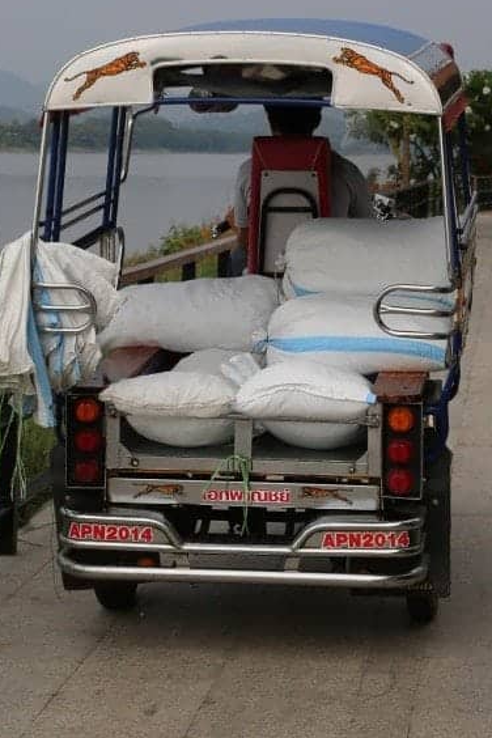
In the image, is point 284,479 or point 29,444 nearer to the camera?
point 284,479

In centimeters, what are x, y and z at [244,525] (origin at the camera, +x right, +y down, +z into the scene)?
(-1, 63, 684)

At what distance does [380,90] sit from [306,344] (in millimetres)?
1057

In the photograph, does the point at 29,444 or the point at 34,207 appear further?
the point at 29,444

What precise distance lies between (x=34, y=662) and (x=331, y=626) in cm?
129

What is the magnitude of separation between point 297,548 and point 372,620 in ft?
3.41

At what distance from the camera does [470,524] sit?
8.91m

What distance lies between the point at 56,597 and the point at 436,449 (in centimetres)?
183

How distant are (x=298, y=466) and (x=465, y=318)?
1.50 meters

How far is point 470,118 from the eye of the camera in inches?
2144

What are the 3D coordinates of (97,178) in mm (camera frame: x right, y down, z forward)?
(-828, -1060, 9292)

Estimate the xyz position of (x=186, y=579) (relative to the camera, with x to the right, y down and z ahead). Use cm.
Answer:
(-22, 78, 631)

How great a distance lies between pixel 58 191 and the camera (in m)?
7.55

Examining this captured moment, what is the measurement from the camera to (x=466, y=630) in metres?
6.95

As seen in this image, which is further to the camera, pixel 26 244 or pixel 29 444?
pixel 29 444

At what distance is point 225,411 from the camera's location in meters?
6.31

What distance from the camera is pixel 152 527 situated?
20.6ft

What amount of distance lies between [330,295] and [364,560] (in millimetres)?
1407

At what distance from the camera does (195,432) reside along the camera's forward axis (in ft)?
21.1

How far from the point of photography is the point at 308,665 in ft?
21.2

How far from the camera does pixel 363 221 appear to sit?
304 inches
